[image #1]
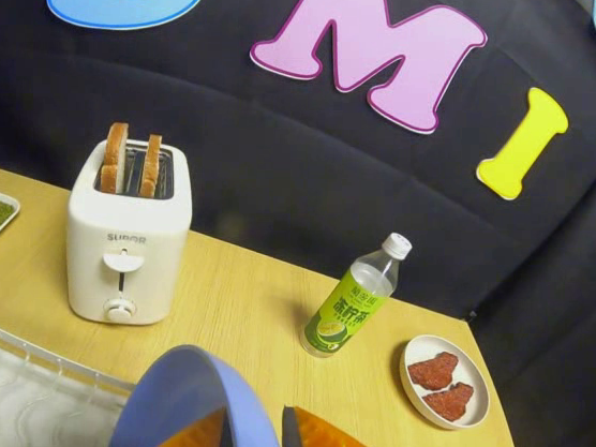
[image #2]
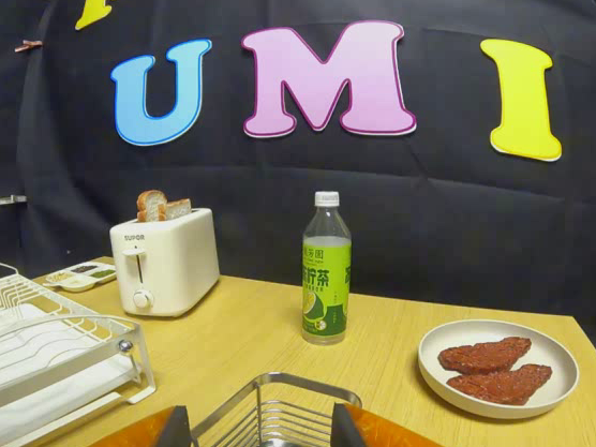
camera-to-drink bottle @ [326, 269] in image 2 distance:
41.6 cm
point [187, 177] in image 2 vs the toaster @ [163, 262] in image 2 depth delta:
31.0 cm
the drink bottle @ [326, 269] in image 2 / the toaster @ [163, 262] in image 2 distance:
24.3 cm
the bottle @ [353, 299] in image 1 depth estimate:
40.4 cm
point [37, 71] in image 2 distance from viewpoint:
90.8 cm
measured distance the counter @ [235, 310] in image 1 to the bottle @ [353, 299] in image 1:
17.3 cm
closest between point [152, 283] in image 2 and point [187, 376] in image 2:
Point [187, 376] in image 2
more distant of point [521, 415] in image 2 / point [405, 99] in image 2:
Point [405, 99] in image 2
